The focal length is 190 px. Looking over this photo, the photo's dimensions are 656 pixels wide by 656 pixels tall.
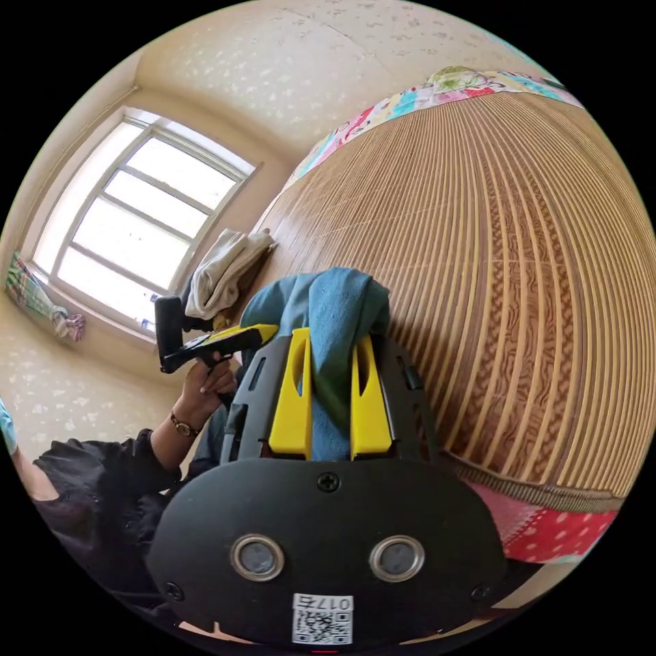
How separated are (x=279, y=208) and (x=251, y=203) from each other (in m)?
0.845

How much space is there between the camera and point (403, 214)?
0.627 feet

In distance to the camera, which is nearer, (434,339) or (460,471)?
(460,471)

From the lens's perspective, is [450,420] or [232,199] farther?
[232,199]

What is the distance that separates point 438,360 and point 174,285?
1727mm

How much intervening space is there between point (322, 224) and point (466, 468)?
393 mm

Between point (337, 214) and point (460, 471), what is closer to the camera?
point (460, 471)

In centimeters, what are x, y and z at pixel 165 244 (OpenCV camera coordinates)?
(-136.4, -74.3, 115.3)

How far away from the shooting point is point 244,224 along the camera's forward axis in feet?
4.310

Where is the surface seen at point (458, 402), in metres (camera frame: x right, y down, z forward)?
(0.079, 0.041, 0.096)

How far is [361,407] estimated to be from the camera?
0.072 m

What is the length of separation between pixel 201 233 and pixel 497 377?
6.053 ft

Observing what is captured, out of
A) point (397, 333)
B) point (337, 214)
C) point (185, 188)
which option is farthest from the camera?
point (185, 188)

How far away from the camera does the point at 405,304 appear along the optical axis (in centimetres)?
15.1

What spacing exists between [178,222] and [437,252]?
75.87 inches

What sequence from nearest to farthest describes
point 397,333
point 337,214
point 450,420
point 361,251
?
point 450,420
point 397,333
point 361,251
point 337,214

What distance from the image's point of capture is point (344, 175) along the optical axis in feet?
1.236

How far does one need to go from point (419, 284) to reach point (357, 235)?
0.435ft

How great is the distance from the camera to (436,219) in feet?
0.509

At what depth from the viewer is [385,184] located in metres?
0.242

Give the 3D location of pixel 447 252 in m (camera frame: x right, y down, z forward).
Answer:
(0.102, -0.070, 0.137)

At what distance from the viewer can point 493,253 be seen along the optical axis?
0.107 meters

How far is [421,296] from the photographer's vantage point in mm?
142
